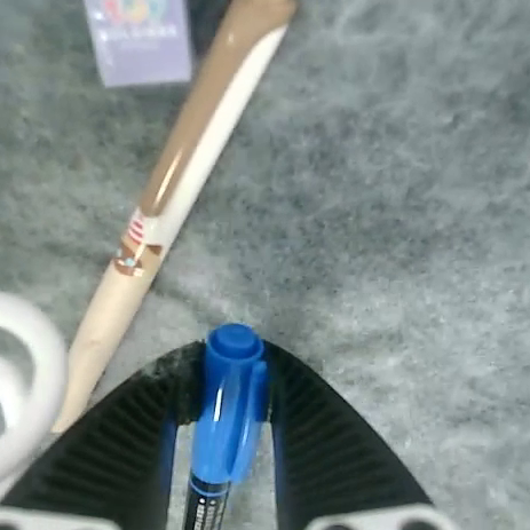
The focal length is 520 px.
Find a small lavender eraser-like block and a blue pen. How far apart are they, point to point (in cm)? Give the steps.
Small lavender eraser-like block: pixel (139, 28), depth ~ 9.1 cm
Blue pen: pixel (227, 395), depth ~ 11.9 cm
Offset in the image plane ~ 7.2 cm
Depth offset = 11.9 - 9.1 = 2.8 cm
Distance = sqrt(offset in the image plane**2 + depth offset**2) = sqrt(7.2**2 + 2.8**2) = 7.7 cm
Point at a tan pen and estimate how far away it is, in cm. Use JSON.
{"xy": [178, 172], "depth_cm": 11.0}
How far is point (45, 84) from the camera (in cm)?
11.5
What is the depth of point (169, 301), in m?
0.139
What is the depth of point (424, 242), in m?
0.133
